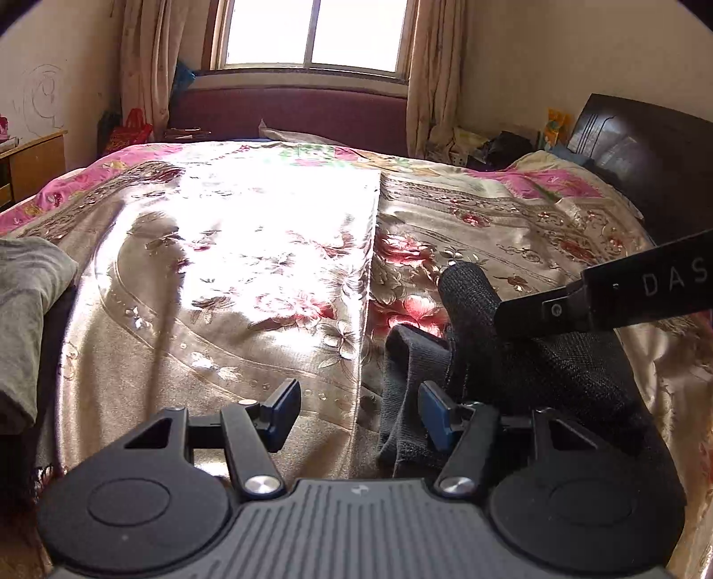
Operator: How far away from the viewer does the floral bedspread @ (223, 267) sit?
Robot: The depth is 0.327 m.
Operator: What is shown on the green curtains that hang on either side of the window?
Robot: The curtains beside the window are not green; they are a pale beige-pink colour.
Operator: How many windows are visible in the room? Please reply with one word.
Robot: One
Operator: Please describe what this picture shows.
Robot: The picture shows a bedroom in which a black gripper is positioned before a bed with a shiny floral cover, with dark fabric lying on the bed and a bright curtained window behind it.
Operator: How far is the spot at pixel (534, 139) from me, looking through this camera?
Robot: Somewhere near 1.613 m.
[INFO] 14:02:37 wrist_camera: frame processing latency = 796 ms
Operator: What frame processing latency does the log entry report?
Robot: The log entry reports a frame processing latency of 796 ms.
